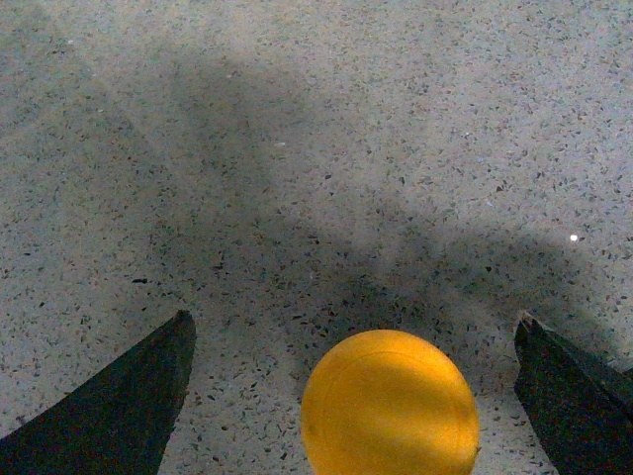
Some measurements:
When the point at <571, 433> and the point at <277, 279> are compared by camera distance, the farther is the point at <277, 279>.
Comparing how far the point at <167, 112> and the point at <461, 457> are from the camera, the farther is the point at <167, 112>.
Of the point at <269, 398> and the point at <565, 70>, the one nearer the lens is the point at <269, 398>.
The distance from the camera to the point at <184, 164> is 20.0 centimetres.
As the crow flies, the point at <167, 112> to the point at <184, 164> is 3.9 centimetres.
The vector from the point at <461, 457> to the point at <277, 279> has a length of 10.7 centimetres.
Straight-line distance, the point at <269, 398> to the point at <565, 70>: 22.1 centimetres.
